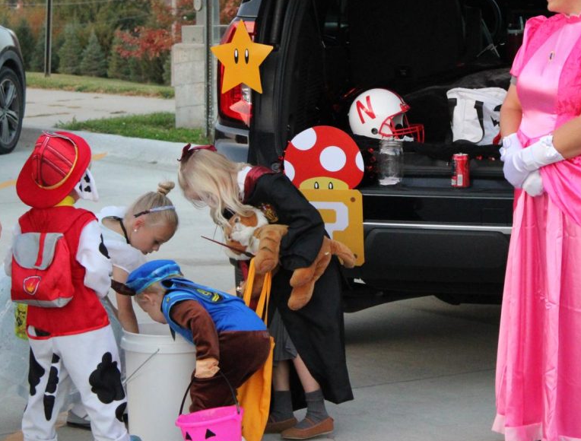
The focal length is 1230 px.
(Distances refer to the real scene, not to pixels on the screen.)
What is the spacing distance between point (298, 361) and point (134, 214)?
789mm

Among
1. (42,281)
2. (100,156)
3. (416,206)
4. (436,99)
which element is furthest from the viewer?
(100,156)

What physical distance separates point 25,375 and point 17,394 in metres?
0.15

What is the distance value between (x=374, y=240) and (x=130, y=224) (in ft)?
3.06

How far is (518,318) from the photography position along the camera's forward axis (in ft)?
13.4

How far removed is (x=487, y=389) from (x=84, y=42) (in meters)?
46.0

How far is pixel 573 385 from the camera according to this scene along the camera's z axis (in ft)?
13.2

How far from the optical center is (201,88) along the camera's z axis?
12.3m

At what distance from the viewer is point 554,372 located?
13.2ft

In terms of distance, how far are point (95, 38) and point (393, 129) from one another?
141 feet

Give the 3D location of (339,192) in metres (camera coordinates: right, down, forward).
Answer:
(0.19, -0.11, 4.70)

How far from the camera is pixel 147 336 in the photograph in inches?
166

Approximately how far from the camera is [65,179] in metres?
4.02

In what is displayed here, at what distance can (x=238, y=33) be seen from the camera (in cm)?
495

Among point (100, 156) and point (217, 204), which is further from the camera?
point (100, 156)

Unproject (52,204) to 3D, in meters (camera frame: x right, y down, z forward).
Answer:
(-0.79, -0.05, 4.06)

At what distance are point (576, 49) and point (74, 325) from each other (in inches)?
73.3

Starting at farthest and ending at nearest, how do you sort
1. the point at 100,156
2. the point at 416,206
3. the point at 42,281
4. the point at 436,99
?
the point at 100,156 → the point at 436,99 → the point at 416,206 → the point at 42,281

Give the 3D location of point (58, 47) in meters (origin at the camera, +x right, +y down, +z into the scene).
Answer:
(-9.44, -7.02, 49.62)

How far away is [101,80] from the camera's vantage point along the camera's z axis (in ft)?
65.2

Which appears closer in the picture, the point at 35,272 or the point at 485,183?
the point at 35,272

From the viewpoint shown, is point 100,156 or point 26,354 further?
point 100,156

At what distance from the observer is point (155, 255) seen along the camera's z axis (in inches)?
293
